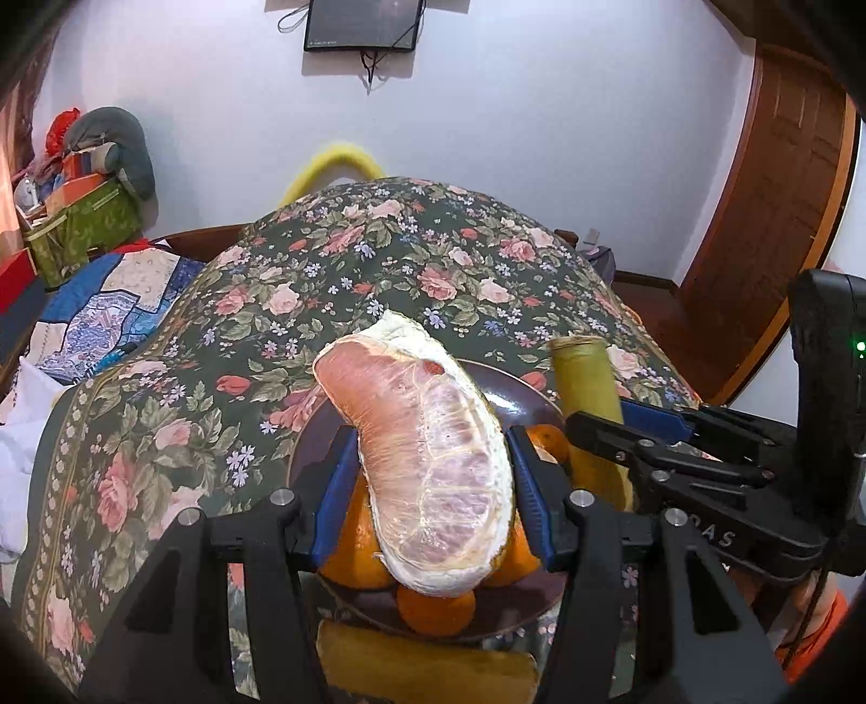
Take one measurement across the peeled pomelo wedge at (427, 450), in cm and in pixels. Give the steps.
Actual size ≈ 4.9 cm
Opposite edges: (366, 474), (499, 424)
Apparent size = √((499 - 366)² + (474 - 424)²) = 142 px
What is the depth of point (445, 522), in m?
0.088
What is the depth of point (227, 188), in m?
1.082
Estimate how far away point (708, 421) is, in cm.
13.3
